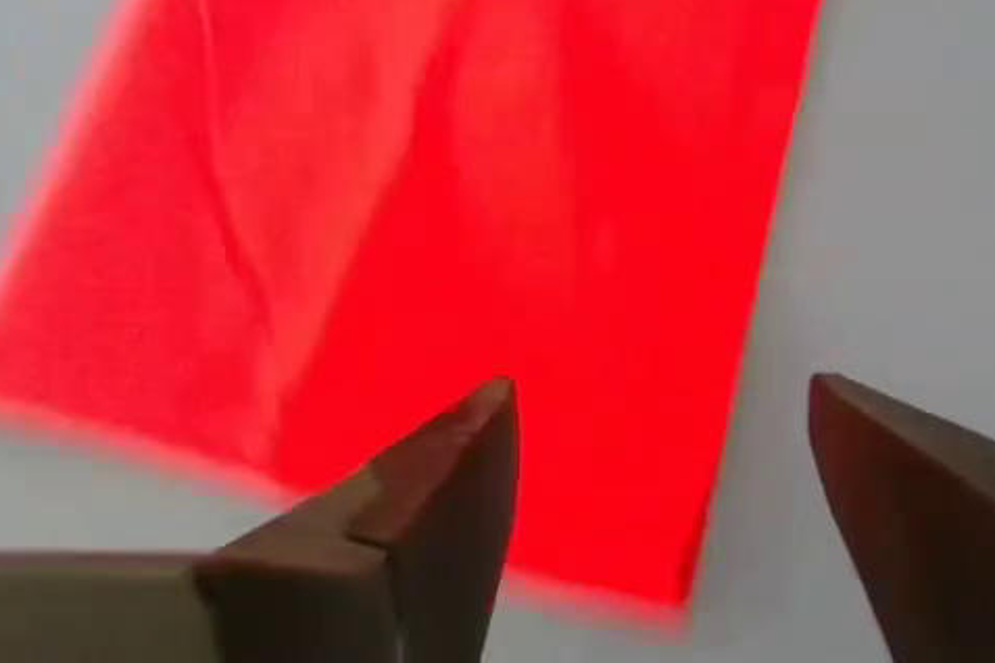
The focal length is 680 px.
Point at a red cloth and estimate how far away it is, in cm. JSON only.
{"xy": [418, 155], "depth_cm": 22.1}
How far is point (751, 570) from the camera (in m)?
0.183
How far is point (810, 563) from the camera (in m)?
0.183
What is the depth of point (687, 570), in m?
0.183
